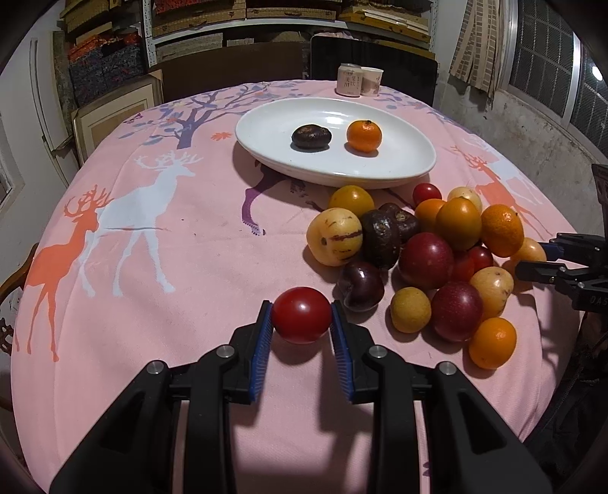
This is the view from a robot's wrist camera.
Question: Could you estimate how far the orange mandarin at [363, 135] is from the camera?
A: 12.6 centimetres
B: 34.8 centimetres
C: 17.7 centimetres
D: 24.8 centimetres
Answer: D

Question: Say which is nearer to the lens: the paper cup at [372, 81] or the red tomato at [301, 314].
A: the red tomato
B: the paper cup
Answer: A

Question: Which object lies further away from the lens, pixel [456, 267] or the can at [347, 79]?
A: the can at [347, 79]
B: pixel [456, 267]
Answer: A

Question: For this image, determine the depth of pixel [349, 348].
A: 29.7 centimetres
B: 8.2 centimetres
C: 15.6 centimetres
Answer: B

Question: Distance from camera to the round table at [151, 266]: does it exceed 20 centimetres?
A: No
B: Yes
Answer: A

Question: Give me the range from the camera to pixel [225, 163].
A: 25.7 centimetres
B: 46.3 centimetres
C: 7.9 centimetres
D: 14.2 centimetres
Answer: A

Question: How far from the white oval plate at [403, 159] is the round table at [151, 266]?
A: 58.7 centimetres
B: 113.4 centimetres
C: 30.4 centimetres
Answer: C

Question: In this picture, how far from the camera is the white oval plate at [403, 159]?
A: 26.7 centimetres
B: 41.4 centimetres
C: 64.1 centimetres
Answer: A

